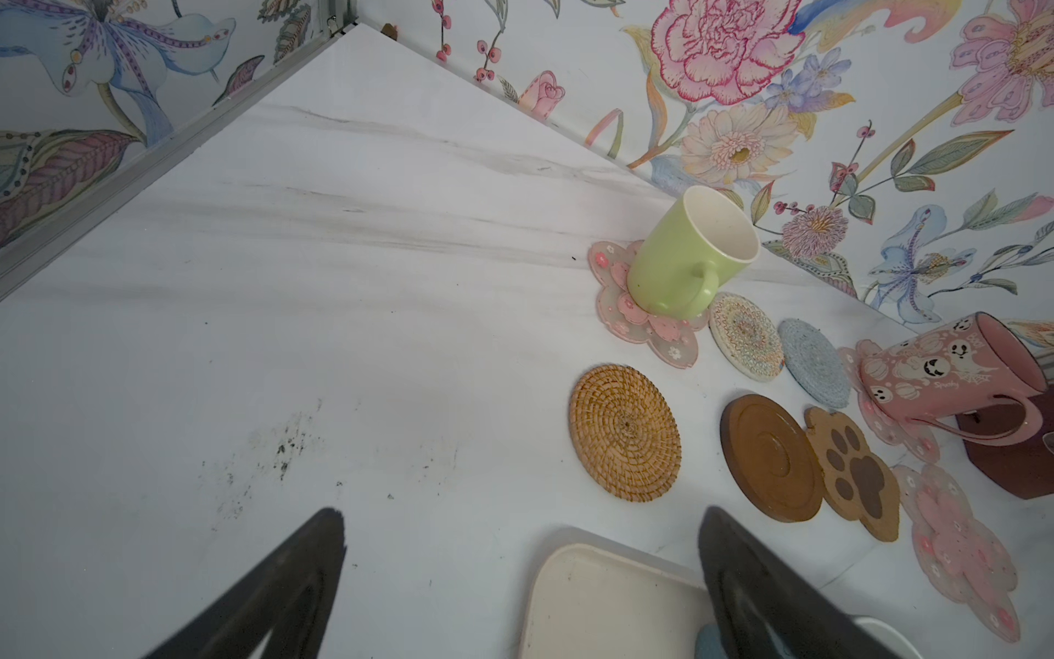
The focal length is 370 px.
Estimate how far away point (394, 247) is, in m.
0.32
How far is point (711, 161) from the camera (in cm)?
52.5
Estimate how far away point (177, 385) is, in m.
0.22
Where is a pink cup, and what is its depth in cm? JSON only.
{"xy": [957, 369], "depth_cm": 39.3}
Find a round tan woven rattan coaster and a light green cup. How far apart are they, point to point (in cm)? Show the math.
Round tan woven rattan coaster: pixel (623, 426), depth ≈ 31.0 cm
Light green cup: pixel (704, 243), depth ≈ 29.9 cm
Offset across the image ≈ 15.4 cm
Depth offset = 31.0 - 29.9 = 1.1 cm
Distance = √(offset across the image² + depth offset²) = √(15.4² + 1.1²) = 15.4 cm
